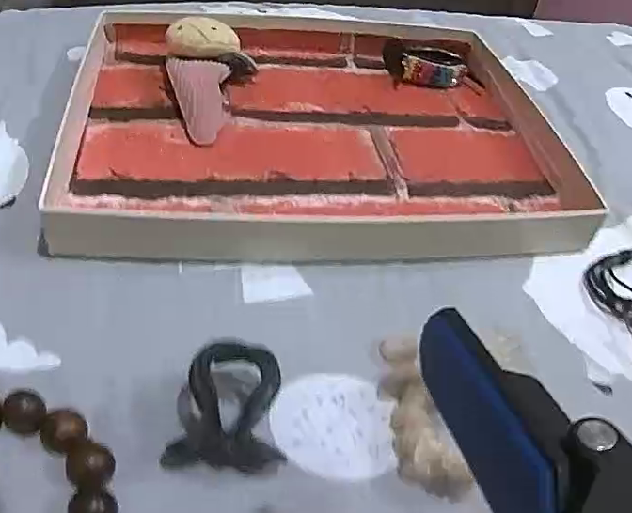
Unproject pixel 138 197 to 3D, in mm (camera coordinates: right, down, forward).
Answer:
(-102, -33, 323)

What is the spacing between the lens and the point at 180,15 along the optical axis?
42.8cm

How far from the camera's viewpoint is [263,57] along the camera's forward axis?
1.493 ft

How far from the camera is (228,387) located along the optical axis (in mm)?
255

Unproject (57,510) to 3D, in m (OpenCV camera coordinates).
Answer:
(-0.095, 0.107, 0.200)

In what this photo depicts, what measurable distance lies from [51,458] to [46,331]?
0.220ft

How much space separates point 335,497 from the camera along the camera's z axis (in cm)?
22.8

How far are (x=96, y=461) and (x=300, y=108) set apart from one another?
0.945 feet

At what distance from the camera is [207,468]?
227mm

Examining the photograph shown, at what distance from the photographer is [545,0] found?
6.210 feet

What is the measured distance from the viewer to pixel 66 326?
0.847 ft

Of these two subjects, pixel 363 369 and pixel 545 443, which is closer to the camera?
pixel 545 443

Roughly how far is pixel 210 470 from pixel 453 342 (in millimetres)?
154

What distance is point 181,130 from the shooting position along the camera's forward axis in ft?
1.226

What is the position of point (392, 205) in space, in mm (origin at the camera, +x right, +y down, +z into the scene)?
(48, -30, 356)

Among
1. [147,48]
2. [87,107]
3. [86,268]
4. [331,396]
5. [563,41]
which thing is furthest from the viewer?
[563,41]

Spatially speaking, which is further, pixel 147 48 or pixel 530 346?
pixel 147 48

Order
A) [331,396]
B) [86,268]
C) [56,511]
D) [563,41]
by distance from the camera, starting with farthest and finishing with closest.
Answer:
[563,41] → [86,268] → [331,396] → [56,511]

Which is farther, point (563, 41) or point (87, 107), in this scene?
point (563, 41)

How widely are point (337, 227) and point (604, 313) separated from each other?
6.94 inches

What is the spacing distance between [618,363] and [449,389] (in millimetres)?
242

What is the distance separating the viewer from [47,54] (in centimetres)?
40.9

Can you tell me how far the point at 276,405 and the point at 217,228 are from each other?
9.1cm
